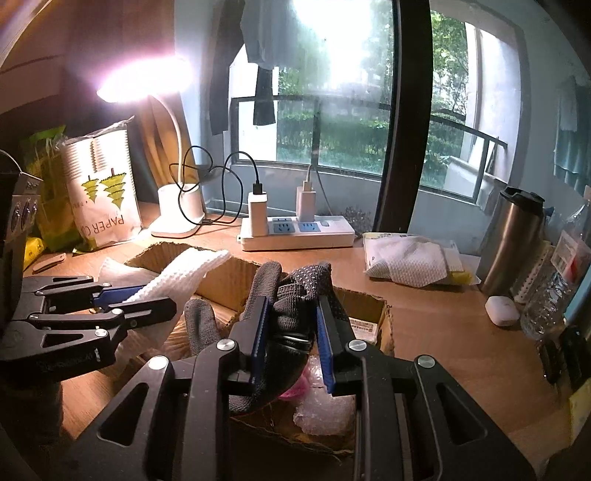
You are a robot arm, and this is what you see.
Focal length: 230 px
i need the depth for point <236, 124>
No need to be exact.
50 cm

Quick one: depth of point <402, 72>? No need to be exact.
30 cm

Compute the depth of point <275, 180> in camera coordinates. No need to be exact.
55 cm

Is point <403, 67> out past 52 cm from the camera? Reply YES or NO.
NO

